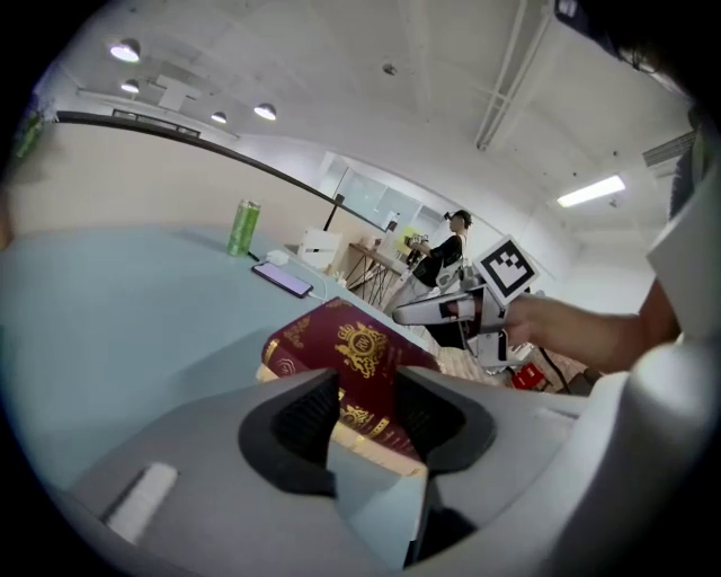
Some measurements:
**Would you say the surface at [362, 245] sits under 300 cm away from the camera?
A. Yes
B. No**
A. Yes

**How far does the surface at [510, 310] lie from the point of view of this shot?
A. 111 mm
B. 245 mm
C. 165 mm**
C. 165 mm

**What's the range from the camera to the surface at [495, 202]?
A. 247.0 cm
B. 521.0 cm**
A. 247.0 cm

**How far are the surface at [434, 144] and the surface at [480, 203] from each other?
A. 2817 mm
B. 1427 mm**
B. 1427 mm

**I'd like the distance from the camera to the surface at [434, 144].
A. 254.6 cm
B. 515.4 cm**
A. 254.6 cm

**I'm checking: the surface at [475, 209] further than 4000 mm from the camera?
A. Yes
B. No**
B. No

